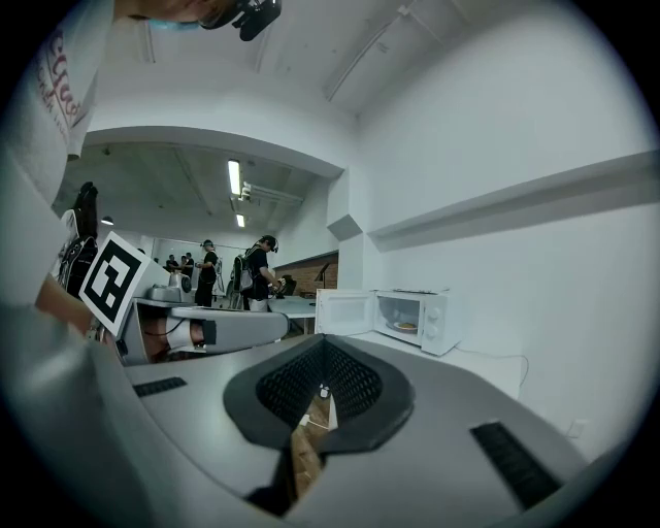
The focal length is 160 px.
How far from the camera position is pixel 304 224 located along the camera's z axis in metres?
3.09

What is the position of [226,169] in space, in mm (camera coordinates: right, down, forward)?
(-2408, -2147, 2948)

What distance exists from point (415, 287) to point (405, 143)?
1.11 meters

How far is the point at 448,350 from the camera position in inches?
20.76

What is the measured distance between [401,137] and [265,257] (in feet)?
6.14

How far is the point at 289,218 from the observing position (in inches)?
172.60

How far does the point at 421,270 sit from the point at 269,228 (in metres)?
5.89

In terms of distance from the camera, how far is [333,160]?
4.499 ft

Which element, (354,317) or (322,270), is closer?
(354,317)

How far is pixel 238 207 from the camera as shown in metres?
3.97

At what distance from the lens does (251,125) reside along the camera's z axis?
1013 millimetres

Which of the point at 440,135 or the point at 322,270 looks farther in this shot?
the point at 322,270

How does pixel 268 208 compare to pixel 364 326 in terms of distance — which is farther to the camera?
pixel 268 208

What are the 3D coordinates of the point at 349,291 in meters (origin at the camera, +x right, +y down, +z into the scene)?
(0.106, 0.161, 0.821)

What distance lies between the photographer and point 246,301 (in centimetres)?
169.6

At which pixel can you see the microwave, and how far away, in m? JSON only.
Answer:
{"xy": [413, 319], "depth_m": 0.921}

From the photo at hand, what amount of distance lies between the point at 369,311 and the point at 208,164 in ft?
14.10

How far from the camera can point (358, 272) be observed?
132.5cm
